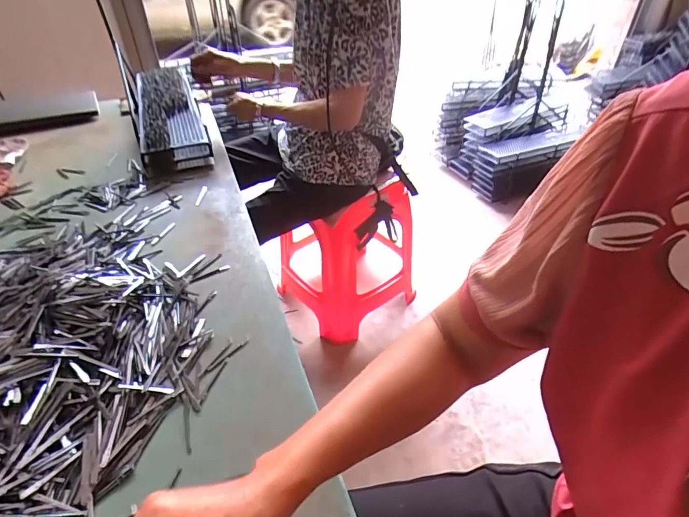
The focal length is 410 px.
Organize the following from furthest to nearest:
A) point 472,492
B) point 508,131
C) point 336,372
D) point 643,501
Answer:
1. point 508,131
2. point 336,372
3. point 472,492
4. point 643,501

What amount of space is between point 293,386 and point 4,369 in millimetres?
326

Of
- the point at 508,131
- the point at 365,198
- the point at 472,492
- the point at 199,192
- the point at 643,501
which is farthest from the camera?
the point at 508,131

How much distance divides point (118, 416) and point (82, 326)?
14.2 cm

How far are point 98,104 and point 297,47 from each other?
745mm

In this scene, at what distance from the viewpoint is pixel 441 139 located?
96.75 inches

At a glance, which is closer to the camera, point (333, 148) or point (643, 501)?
point (643, 501)

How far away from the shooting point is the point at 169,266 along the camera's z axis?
2.273 feet

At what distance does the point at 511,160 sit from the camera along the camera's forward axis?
1.909m

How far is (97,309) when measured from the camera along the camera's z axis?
558 millimetres

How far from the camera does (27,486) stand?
1.291ft

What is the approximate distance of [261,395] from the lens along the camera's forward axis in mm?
503

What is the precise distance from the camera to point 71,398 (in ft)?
1.516

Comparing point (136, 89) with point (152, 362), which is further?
point (136, 89)

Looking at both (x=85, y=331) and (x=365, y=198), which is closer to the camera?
(x=85, y=331)

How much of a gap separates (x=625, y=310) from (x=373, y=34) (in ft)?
2.496

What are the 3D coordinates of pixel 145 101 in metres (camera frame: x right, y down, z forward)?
(-0.556, -0.439, 1.147)

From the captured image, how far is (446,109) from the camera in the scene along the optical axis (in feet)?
7.676

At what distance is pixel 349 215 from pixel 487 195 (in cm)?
119.9

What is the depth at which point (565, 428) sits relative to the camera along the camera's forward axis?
281 millimetres

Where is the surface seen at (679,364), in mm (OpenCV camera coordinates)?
(174, 55, 213)

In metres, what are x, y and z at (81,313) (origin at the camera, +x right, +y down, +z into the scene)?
(-0.352, 0.073, 0.550)

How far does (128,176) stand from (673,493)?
106.7 cm
